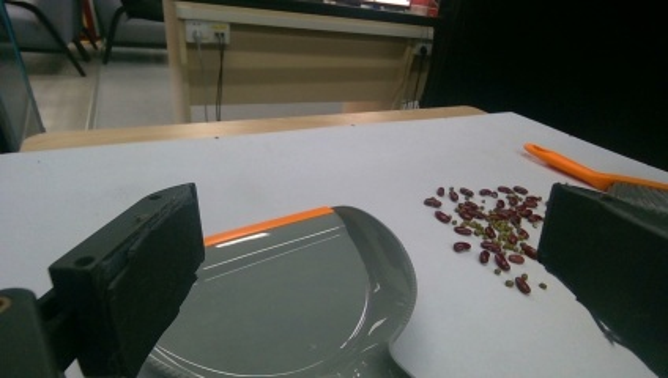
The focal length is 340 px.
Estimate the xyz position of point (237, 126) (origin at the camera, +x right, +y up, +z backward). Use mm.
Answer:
(-141, 90, -496)

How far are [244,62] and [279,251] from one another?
1440 mm

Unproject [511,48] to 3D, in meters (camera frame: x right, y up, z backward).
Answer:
(0.585, 0.466, -1.121)

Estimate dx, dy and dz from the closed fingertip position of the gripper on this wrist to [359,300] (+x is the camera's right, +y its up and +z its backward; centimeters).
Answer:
(0.7, -7.0, -11.0)

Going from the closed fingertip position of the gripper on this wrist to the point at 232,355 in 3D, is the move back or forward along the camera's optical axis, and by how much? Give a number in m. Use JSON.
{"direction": "forward", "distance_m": 0.068}

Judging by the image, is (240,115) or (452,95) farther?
(240,115)

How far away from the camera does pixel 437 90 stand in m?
1.531

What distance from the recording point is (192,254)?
3.24 inches

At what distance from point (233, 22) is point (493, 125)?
1206mm

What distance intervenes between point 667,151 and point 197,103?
156.9cm

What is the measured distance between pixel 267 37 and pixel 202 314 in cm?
150.5

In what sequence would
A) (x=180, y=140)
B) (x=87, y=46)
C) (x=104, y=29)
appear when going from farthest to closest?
(x=87, y=46) → (x=104, y=29) → (x=180, y=140)

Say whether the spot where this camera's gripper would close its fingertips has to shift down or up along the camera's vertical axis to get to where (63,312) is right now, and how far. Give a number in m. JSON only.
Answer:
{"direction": "down", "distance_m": 0.018}

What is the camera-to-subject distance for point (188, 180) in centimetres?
32.4

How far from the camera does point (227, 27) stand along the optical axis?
1.408m

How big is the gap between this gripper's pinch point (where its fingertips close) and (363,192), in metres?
0.236

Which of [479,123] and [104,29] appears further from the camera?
[104,29]

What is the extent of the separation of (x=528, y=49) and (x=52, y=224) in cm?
123.3

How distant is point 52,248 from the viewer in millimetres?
226

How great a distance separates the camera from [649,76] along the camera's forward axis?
766mm

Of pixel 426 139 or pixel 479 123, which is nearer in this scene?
pixel 426 139

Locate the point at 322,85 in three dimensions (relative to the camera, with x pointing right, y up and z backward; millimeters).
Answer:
(-60, 522, -1727)

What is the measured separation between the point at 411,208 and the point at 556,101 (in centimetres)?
90.2

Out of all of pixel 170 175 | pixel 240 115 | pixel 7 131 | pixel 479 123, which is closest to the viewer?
pixel 170 175

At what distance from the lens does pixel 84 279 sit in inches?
2.11

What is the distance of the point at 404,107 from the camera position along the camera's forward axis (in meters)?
1.960

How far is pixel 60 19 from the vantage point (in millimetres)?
2660
